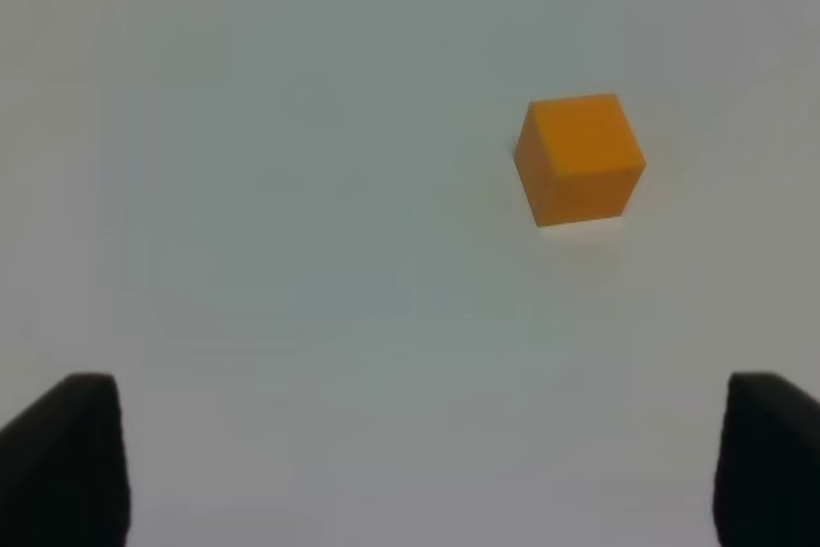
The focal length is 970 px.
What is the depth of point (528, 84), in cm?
42.0
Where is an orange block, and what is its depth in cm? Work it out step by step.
Position in the image: (580, 162)
Edges: (518, 166), (640, 150)
Size in pixels = √((640 - 518)² + (166 - 150)²) = 123 px
Real size ≈ 4.9 cm
Distance from the camera = focal length · real size / size in pixels = 970 · 4.9 / 123 = 38.6 cm
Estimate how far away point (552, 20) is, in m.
0.44
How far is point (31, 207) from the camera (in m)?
0.36
